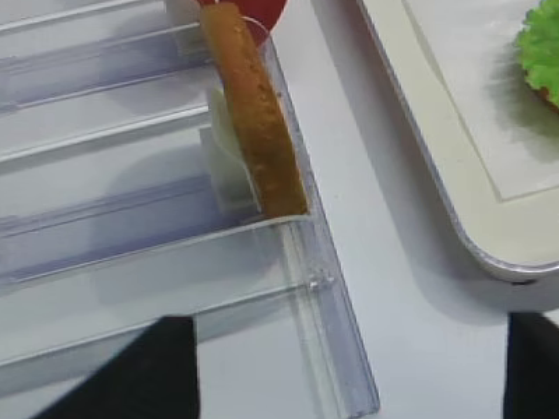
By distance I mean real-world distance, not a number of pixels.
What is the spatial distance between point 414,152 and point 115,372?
27.3cm

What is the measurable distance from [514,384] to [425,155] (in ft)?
0.754

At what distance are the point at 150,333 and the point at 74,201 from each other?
0.263 metres

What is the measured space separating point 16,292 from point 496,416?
0.732 feet

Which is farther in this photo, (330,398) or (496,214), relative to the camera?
(496,214)

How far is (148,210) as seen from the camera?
35.1 centimetres

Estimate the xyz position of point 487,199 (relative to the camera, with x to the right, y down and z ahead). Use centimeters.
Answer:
(10.1, -0.5, 32.5)

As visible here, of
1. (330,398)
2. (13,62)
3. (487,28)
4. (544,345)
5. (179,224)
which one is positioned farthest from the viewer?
(13,62)

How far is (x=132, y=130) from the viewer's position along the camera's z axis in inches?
15.08

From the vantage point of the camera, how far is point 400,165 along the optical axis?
1.137 ft

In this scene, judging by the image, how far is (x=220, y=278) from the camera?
1.060 feet

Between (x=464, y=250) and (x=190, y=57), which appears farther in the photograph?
(x=190, y=57)

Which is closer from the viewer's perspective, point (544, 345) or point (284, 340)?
point (544, 345)

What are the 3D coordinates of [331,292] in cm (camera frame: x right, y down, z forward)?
(2.4, 3.8, 31.1)

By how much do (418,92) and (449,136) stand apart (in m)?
0.035

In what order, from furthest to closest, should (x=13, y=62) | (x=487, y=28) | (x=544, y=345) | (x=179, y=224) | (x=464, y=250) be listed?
(x=13, y=62)
(x=487, y=28)
(x=179, y=224)
(x=464, y=250)
(x=544, y=345)

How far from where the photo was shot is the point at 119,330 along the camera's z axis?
315 millimetres

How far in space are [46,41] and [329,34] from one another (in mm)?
171

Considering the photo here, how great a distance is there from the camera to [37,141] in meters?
0.387

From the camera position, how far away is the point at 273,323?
1.006 feet

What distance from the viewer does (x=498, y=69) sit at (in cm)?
37.0

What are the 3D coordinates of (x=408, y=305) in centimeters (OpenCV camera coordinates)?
(5.8, 4.3, 30.3)

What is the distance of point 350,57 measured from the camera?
1.295ft
